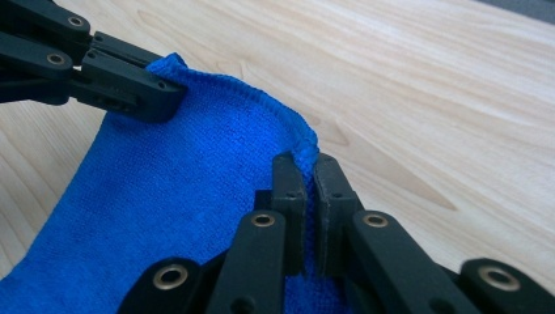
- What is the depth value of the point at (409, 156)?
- 17.9 cm
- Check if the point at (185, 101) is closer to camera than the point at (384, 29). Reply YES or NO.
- YES
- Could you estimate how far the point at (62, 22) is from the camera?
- 11.8 cm
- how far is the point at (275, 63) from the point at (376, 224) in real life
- 18.9 cm
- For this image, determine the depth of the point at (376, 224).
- 6.9 cm
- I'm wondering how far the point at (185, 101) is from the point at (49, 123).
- 16.6 cm
